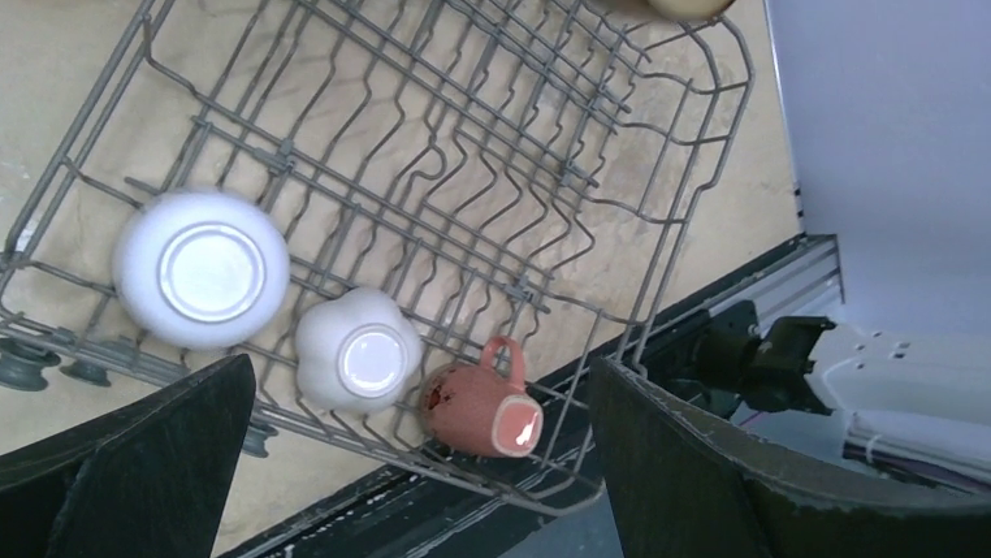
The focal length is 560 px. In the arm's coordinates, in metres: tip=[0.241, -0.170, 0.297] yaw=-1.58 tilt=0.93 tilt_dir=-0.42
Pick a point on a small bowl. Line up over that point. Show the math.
Small bowl: pixel (199, 263)
Going straight down, the gripper lands at: (259, 307)
Error right in the picture ≈ -0.035 m
Error up in the picture ≈ 0.028 m
Picture right, in the arm's axes = (cos(yaw), sin(yaw)) = (cos(-1.58), sin(-1.58)) = (-0.009, -1.000)
Picture up, in the arm's axes = (-sin(yaw), cos(yaw)) = (1.000, -0.009)
Move = error right × picture right + error up × picture up = -0.035 × (-0.009, -1.000) + 0.028 × (1.000, -0.009) = (0.028, 0.035) m
New position = tip + move = (0.241, -0.170) + (0.028, 0.035) = (0.269, -0.135) m
Distance to move = √(0.028² + 0.035²) = 0.045 m
Lined up to begin with (within 0.02 m)? 0.045 ≥ 0.02, so no
